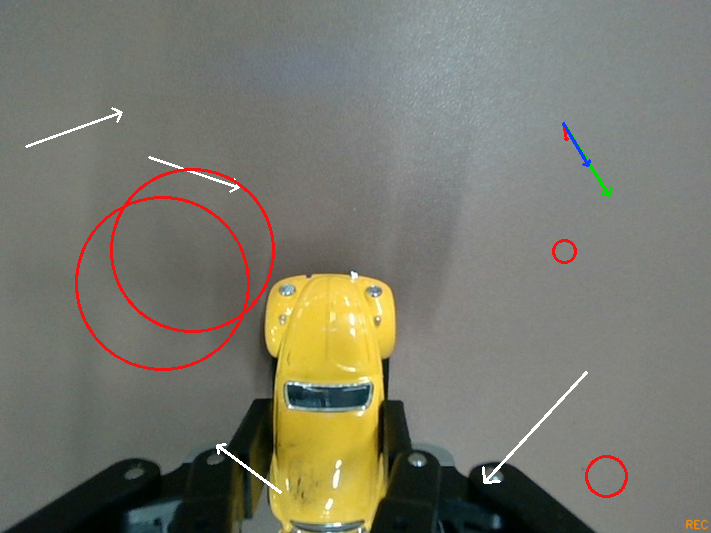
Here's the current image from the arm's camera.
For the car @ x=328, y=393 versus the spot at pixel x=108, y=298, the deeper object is the spot at pixel x=108, y=298.
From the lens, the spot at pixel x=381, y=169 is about 16.0 cm away.
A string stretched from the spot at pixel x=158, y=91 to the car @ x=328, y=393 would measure 12.1 cm.
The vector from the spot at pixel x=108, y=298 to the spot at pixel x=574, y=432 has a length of 19.7 cm.
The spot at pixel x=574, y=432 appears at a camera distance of 18.1 cm.
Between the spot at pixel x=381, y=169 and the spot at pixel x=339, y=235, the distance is 2.9 cm.
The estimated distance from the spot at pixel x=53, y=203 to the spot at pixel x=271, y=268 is 8.2 cm.
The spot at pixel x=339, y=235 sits 16.3 cm from the camera.
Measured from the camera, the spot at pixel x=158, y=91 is 15.1 cm away.
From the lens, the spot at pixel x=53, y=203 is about 15.5 cm away.
